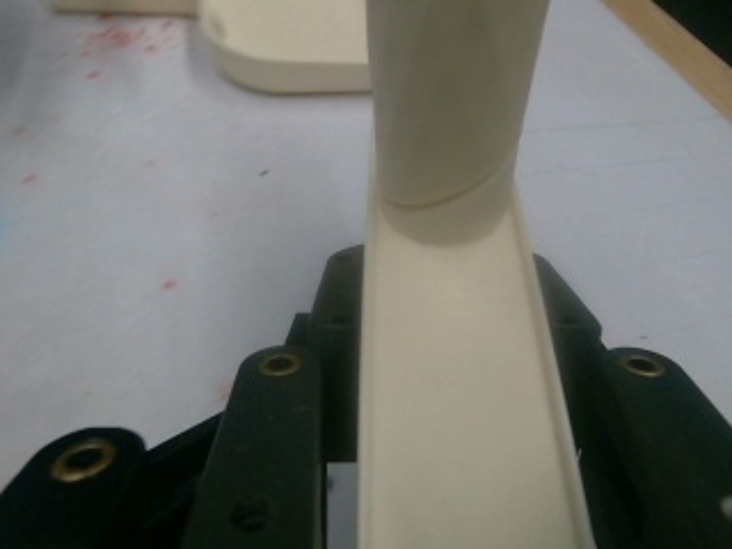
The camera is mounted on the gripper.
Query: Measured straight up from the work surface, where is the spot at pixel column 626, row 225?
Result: Its height is 0.000m.
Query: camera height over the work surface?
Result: It's 0.144m up.
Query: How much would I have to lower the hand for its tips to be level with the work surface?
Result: The drop is 0.053m.
